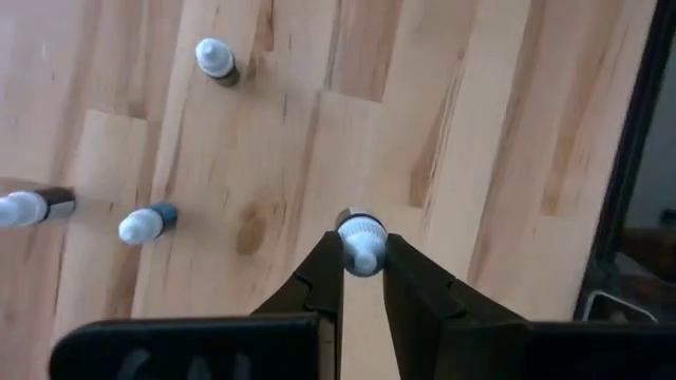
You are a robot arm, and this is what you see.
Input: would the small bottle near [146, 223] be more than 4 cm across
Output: nope
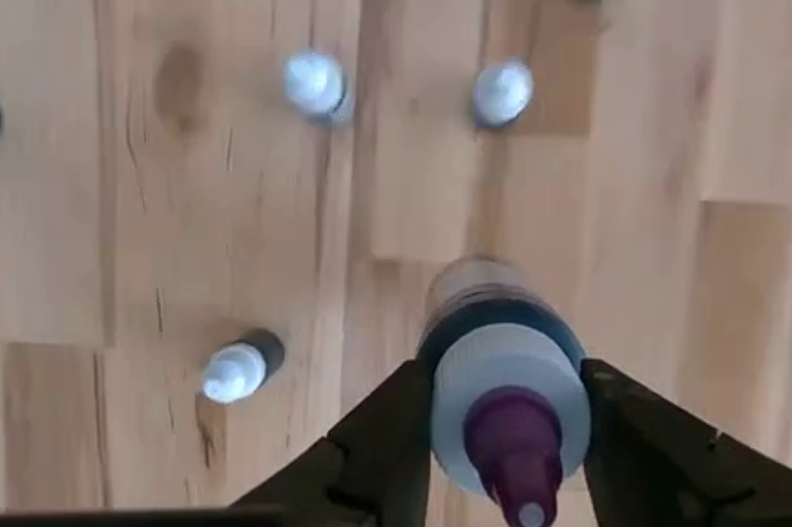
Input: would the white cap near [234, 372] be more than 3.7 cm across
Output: nope
